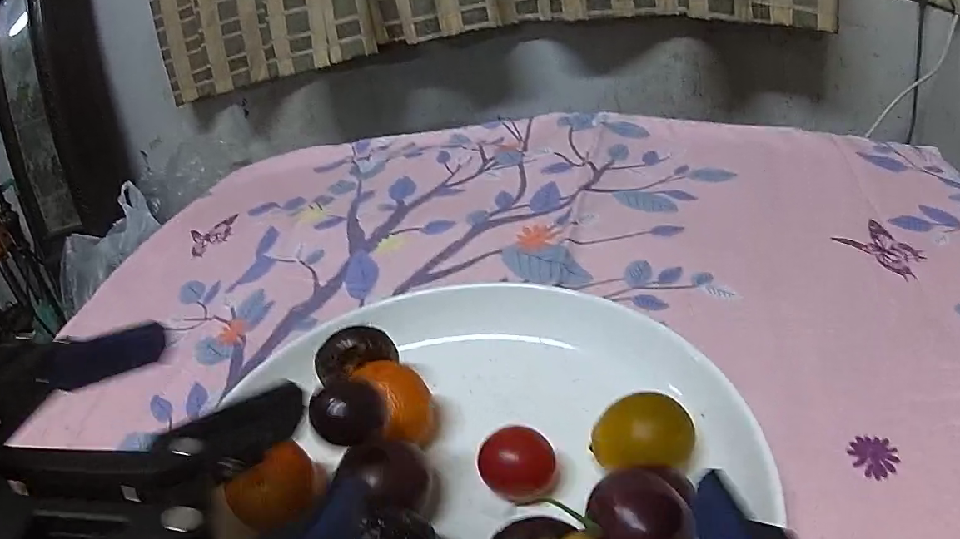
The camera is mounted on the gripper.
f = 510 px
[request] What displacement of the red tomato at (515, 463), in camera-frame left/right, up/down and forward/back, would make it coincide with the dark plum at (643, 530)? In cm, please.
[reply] 4 cm to the right / 1 cm down / 4 cm back
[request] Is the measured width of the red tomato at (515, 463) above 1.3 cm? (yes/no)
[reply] yes
